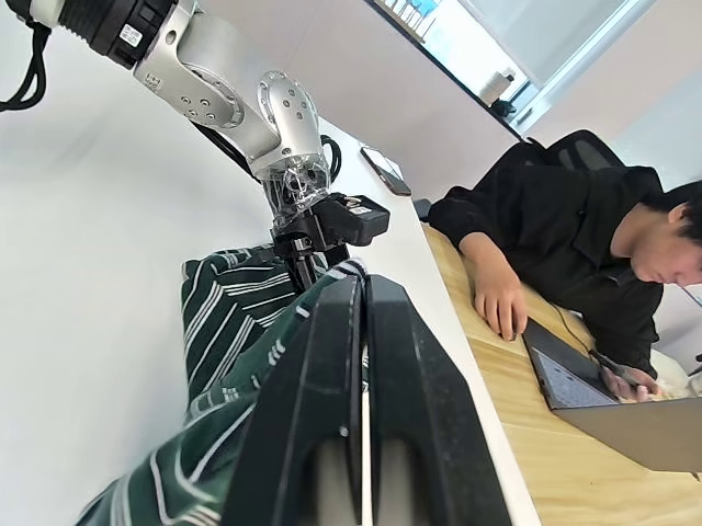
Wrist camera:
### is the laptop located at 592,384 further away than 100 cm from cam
No.

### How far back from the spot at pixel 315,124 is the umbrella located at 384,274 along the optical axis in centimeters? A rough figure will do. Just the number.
Not in this picture.

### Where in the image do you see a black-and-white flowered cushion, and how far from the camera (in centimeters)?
Not in the image.

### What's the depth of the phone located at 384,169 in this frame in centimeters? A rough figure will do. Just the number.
85

